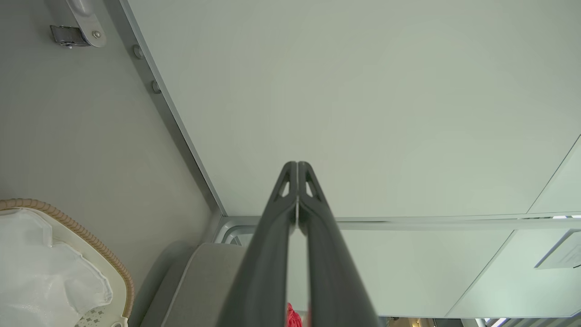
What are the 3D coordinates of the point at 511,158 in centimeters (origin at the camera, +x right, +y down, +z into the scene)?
(61.0, 0.8, 58.8)

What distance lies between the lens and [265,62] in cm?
52.5

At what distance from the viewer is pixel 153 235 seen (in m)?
0.620

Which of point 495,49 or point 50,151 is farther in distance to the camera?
point 495,49

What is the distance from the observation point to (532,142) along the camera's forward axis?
55.1 centimetres

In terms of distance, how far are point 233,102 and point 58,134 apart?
0.366 m

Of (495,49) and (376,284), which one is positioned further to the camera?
(376,284)

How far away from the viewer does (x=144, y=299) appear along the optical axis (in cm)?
56.9

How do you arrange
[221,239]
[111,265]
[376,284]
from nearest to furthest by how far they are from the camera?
[111,265]
[221,239]
[376,284]

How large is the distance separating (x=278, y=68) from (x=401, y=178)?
0.492 m

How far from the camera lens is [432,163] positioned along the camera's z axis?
0.632m

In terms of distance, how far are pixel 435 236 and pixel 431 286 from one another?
16.83 inches

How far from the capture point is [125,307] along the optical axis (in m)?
0.373

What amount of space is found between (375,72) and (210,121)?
0.457 metres

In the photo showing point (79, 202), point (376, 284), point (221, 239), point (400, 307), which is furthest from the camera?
point (400, 307)

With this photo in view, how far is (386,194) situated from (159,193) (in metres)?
0.719

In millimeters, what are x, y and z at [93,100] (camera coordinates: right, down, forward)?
(-438, -123, 471)

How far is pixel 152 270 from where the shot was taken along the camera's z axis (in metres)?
0.604

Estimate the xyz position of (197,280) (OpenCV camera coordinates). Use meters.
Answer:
(-0.249, 0.333, 0.574)

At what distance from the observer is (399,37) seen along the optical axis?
17.97 inches

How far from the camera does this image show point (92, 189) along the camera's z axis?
460 millimetres

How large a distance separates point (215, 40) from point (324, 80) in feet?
0.888

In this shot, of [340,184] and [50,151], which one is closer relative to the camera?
[50,151]
